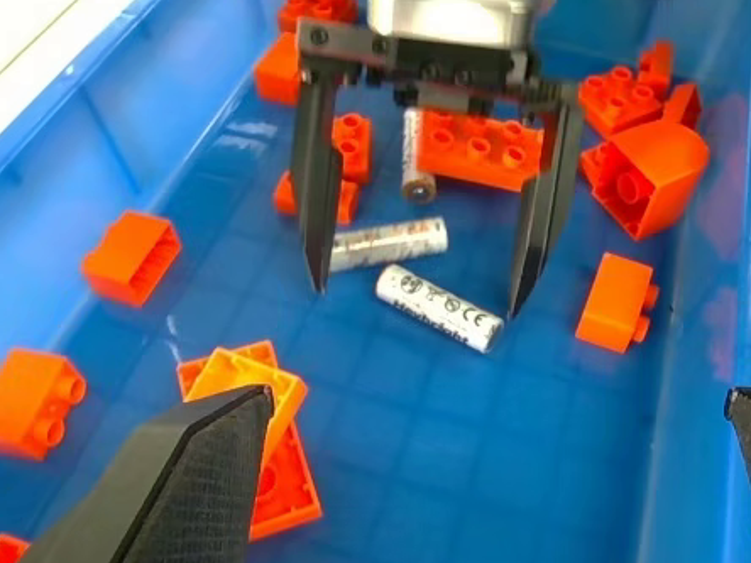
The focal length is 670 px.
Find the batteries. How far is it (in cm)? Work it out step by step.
Position in the image: (435, 310)
Edge pixels: (378, 277), (494, 337)
Apparent size = √((494 - 378)² + (337 - 277)²) = 131 px
Actual size ≈ 4.7 cm
Distance from the camera = focal length × actual size / apparent size = 670 × 4.7 / 131 = 24.0 cm
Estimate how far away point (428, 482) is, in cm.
20.9
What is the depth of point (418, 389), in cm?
22.5
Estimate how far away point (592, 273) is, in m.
0.251
